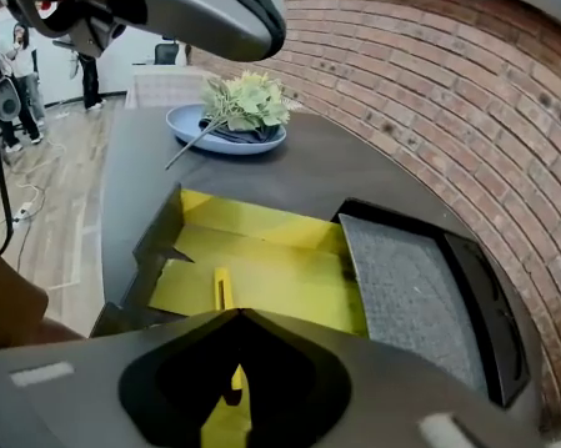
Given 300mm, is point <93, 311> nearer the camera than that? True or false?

False

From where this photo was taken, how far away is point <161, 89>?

971mm

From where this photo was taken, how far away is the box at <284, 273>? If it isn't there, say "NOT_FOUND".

193mm

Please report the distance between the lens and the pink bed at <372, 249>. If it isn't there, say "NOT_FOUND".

NOT_FOUND

